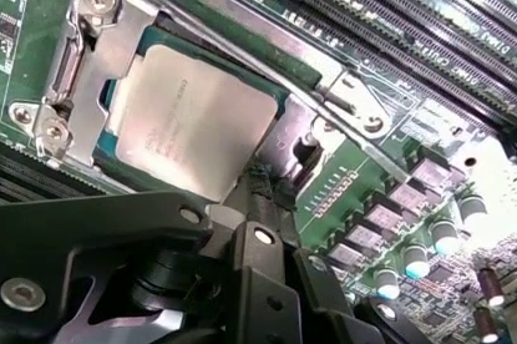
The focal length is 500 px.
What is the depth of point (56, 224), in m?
0.088
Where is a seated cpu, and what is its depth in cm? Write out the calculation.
Position in the image: (189, 122)
Edges: (116, 82), (253, 153)
Apparent size = √((253 − 116)² + (153 − 82)²) = 154 px
True size ≈ 4.4 cm
Depth = focal length × true size ÷ apparent size = 500 × 4.4 ÷ 154 = 14.3 cm
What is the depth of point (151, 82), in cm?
13.6
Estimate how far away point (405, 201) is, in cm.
15.1
